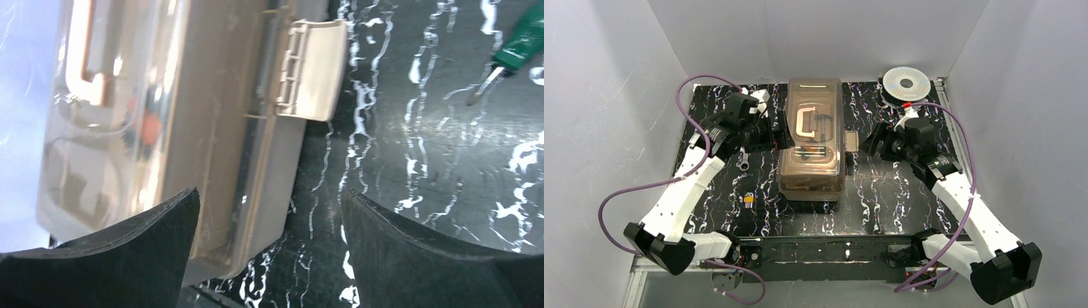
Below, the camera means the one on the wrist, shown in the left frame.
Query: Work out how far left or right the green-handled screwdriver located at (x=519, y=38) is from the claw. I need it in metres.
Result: 0.217 right
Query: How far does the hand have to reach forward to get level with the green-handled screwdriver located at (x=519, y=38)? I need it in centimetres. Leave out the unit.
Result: 13.9
